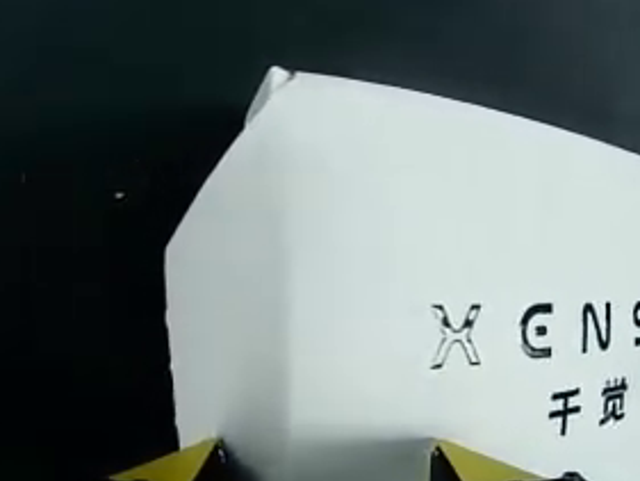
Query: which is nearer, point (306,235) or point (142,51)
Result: point (306,235)
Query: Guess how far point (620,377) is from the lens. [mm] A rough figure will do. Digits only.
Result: 127
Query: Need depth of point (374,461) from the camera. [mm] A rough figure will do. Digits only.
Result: 101
